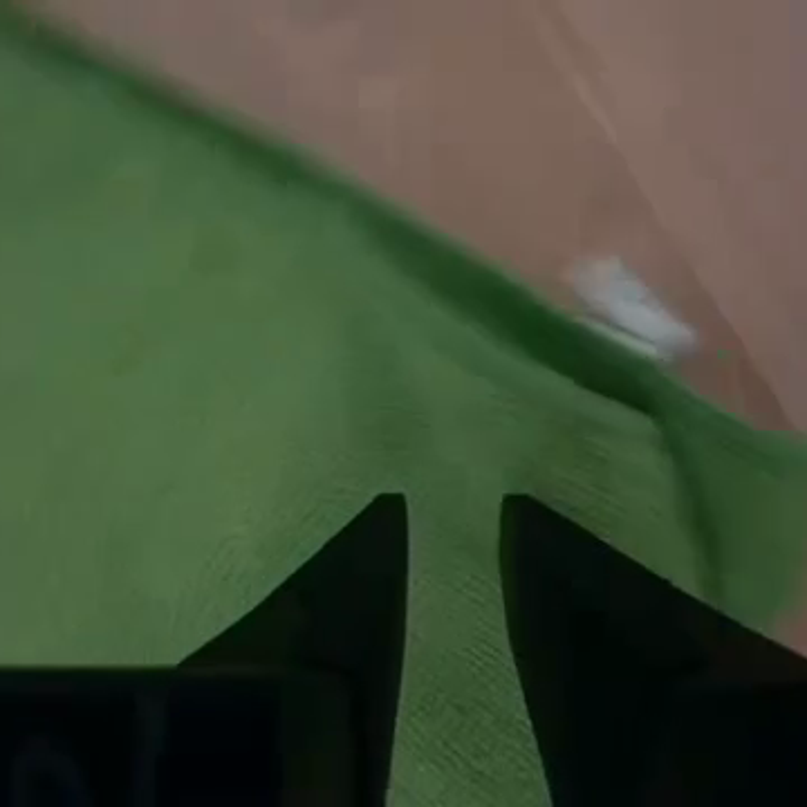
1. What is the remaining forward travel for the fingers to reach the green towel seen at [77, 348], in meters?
It's 0.041 m.
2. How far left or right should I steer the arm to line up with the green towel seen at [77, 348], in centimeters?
That's 7.4 cm left.
